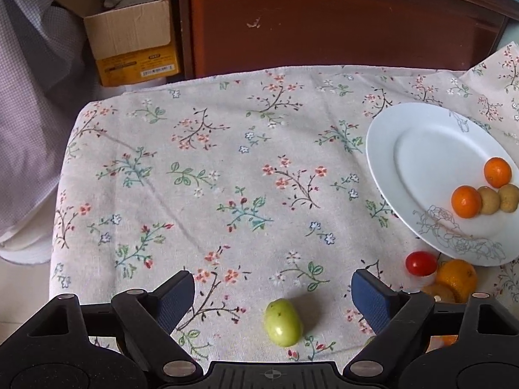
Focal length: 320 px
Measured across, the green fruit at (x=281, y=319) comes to 0.022 m.
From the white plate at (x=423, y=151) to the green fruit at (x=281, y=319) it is 0.229 m.
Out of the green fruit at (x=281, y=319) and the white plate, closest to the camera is the green fruit.
